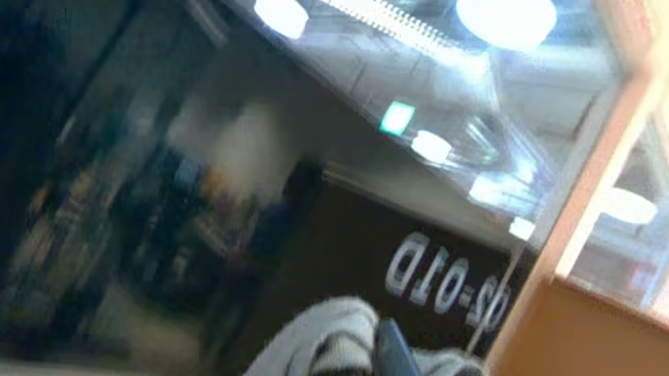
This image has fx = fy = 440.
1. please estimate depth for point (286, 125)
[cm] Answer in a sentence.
From the viewpoint of this photo, point (286, 125) is 54.5 centimeters away.
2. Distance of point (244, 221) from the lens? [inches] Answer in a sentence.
Along the camera's viewing axis, point (244, 221) is 21.5 inches out.
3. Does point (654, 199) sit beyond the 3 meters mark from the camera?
No.
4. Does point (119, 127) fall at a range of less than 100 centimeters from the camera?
Yes.
